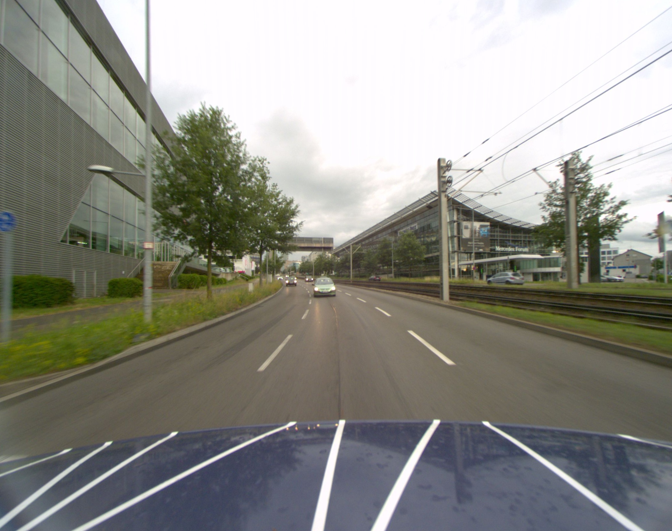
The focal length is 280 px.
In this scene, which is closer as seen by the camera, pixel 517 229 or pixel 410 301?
pixel 410 301

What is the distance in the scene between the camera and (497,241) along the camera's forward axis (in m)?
71.4

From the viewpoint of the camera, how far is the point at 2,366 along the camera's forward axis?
17.1 ft

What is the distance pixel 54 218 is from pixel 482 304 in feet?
82.9

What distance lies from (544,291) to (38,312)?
999 inches

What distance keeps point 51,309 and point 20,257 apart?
5156 mm

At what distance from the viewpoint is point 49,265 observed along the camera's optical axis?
56.0 feet

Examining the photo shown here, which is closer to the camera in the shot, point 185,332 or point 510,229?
point 185,332

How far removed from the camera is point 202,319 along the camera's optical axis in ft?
34.8

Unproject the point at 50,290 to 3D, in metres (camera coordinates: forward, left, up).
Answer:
(12.40, 12.33, -1.13)

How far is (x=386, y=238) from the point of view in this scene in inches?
2930

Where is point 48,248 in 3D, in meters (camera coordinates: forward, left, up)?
(17.15, 17.00, 0.96)

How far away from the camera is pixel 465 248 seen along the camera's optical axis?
67.6 meters

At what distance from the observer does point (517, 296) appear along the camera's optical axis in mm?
15500

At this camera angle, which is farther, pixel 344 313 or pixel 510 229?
pixel 510 229

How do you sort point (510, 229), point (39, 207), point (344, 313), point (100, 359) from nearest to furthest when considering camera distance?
point (100, 359), point (344, 313), point (39, 207), point (510, 229)

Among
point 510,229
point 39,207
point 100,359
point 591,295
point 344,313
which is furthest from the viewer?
point 510,229

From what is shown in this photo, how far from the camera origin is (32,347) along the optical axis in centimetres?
602

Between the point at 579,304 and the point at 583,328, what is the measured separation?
611 cm

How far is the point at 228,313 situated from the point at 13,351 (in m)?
7.34

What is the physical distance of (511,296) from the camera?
50.8 feet

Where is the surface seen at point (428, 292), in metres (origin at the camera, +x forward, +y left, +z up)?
(23.10, -7.78, -2.26)

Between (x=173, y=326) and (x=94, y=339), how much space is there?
2.91 m
